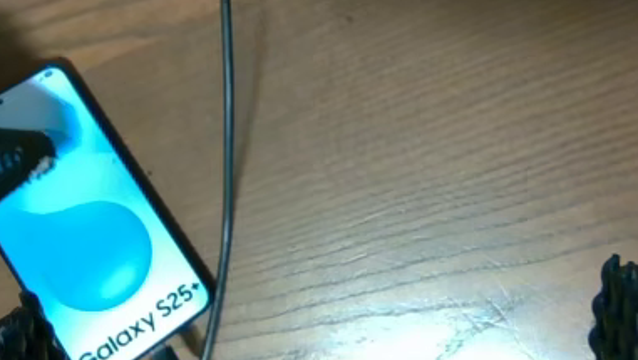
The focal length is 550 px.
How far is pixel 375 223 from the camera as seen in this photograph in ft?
0.877

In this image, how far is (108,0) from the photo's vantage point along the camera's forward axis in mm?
286

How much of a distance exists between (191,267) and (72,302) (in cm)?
6.7

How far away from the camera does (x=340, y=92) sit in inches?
10.43

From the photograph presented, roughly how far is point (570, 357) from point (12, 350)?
24.1cm

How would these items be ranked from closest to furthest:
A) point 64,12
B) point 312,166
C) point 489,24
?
point 489,24
point 312,166
point 64,12

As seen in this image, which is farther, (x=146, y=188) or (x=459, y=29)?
(x=146, y=188)

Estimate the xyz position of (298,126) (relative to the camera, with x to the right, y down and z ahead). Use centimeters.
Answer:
(-1.0, -2.7, 27.1)

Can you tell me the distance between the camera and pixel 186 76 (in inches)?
11.04

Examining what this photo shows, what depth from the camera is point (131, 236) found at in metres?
0.284

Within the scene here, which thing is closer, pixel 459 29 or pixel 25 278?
pixel 459 29

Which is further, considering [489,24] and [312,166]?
[312,166]

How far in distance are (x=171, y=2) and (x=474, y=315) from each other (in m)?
0.218

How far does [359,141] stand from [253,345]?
119mm

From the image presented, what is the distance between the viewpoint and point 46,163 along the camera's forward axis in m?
0.278

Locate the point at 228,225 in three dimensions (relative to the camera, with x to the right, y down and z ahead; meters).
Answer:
(-0.047, 0.023, 0.282)

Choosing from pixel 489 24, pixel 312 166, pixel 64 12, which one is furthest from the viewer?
pixel 64 12

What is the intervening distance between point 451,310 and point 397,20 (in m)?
0.140

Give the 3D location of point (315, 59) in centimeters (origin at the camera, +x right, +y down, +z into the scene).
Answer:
(-0.2, -6.0, 26.6)

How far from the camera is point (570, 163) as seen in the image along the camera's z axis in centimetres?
24.7

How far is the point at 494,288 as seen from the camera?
0.848 ft

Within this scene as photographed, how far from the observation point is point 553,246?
0.825ft

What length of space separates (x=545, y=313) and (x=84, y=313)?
0.229 meters
